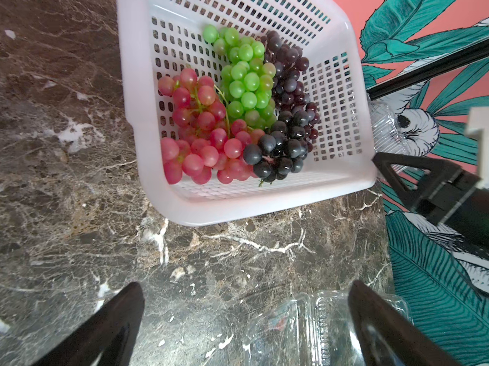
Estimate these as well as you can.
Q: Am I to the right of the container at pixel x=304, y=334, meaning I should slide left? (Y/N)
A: N
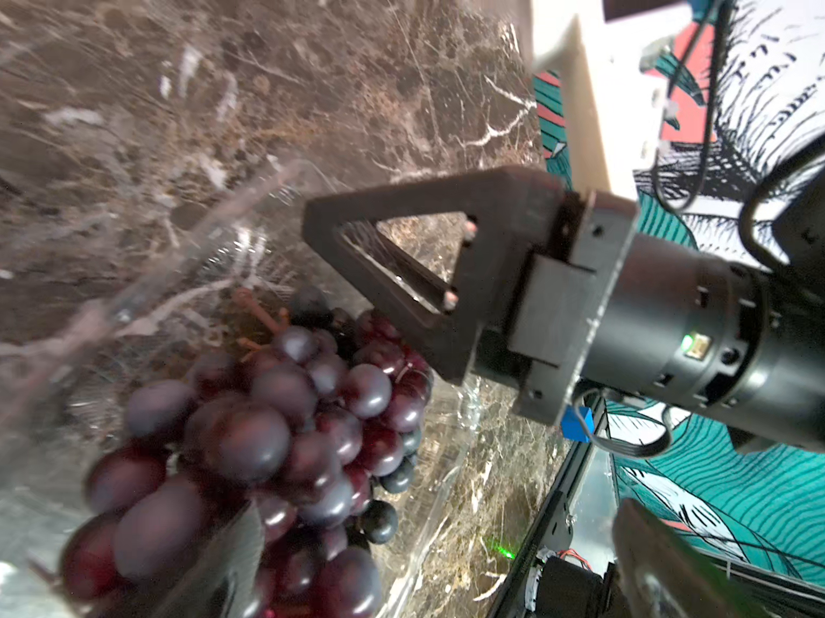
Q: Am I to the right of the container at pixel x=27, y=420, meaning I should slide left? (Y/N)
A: Y
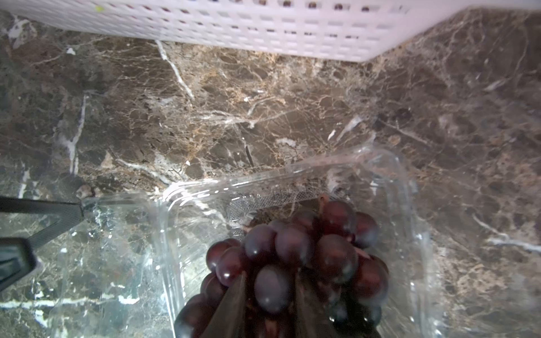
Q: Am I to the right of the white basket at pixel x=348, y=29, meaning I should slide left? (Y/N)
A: N
